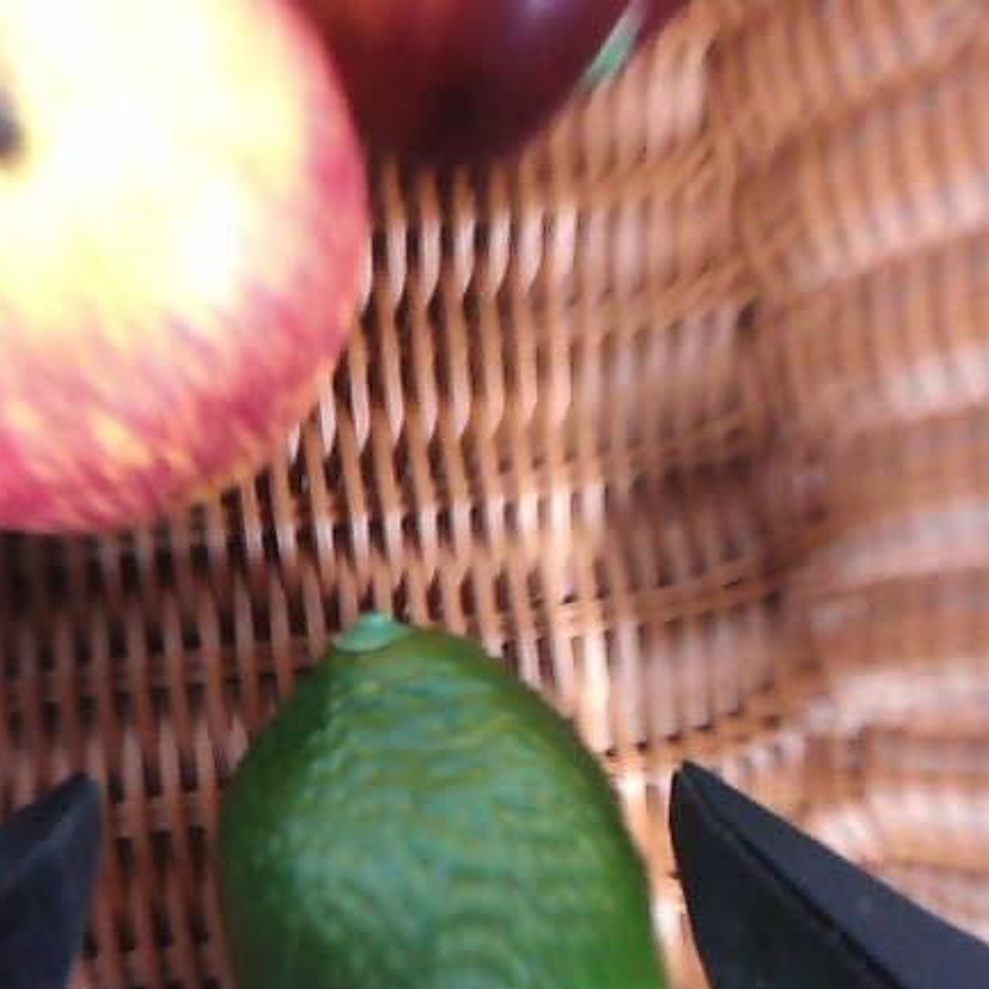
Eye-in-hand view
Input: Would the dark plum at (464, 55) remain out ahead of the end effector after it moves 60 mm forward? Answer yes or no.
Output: no
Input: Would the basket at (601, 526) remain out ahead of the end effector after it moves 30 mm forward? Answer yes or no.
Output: yes
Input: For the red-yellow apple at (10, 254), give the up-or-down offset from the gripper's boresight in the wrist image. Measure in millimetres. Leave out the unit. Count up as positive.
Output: 63
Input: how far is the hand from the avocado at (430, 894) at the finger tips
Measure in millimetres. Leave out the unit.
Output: 16
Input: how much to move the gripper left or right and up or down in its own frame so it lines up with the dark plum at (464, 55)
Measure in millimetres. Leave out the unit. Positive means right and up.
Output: [8, 82]
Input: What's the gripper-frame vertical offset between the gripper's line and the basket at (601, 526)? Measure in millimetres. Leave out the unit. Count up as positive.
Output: 17
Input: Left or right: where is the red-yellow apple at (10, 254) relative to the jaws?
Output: left
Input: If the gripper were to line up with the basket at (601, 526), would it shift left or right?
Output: right
